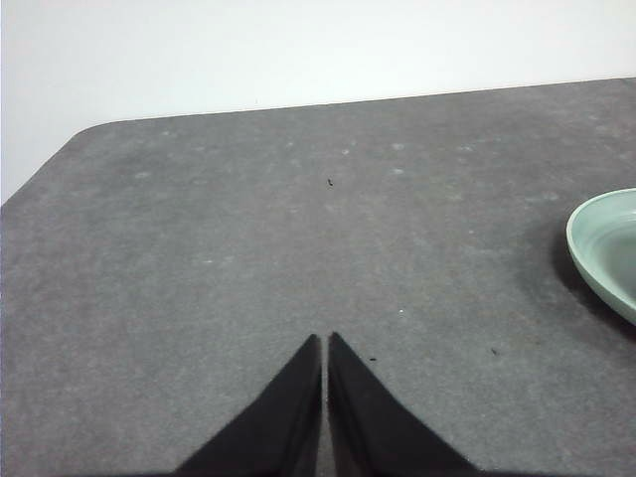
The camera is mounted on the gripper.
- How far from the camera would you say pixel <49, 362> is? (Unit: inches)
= 11.0
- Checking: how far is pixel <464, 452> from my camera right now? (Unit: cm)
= 21.8
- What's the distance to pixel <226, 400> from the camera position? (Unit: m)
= 0.249
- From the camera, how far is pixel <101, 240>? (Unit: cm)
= 39.5
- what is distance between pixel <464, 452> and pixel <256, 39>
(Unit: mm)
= 592
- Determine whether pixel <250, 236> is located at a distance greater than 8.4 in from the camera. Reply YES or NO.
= YES
